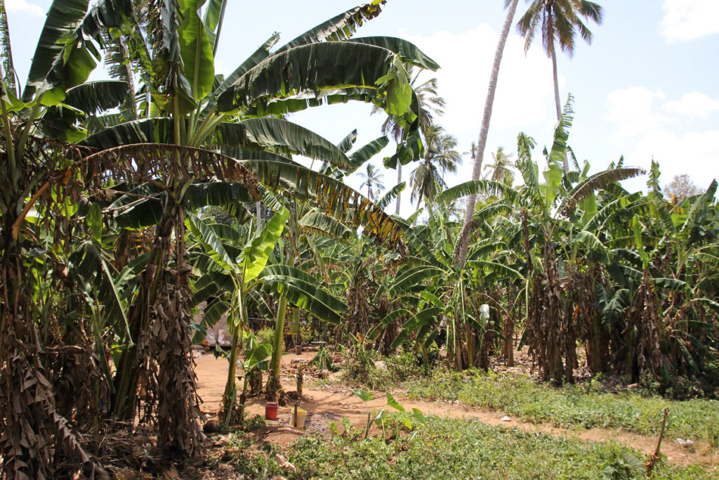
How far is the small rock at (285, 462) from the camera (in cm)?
587.1
